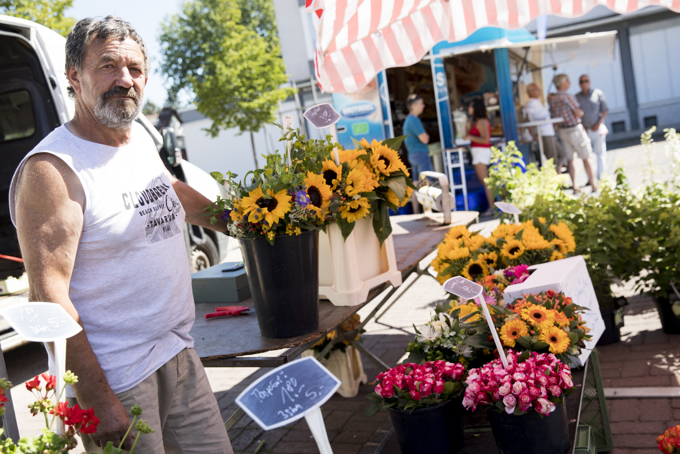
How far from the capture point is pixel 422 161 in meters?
8.01

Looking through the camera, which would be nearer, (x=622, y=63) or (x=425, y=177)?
(x=425, y=177)

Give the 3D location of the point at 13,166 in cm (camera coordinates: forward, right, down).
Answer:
(495, -281, -52)

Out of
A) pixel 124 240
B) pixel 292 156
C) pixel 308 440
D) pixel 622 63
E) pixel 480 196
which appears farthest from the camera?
pixel 622 63

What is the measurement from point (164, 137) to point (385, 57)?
2761 millimetres

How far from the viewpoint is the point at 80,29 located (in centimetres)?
163

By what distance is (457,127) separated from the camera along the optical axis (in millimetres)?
8430

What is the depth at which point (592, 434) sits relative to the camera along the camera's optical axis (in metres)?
2.14

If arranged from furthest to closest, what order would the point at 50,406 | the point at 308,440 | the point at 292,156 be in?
the point at 308,440
the point at 292,156
the point at 50,406

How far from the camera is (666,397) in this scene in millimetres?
2824

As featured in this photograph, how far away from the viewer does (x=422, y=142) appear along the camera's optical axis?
25.9 feet

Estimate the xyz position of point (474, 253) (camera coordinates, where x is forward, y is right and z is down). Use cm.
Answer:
(262, 61, 12)

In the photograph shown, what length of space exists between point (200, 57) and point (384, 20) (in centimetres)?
3034

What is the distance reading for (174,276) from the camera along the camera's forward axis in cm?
170

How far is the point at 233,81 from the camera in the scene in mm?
17562

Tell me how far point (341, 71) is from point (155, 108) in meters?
45.5

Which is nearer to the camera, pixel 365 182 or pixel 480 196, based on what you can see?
pixel 365 182

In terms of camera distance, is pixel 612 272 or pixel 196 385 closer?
pixel 196 385

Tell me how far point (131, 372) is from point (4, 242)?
12.6 ft

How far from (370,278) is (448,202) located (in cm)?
158

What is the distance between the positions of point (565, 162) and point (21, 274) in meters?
7.81

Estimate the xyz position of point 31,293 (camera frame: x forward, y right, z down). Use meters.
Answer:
(1.42, -0.76, 0.16)

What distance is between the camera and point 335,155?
2.05 m
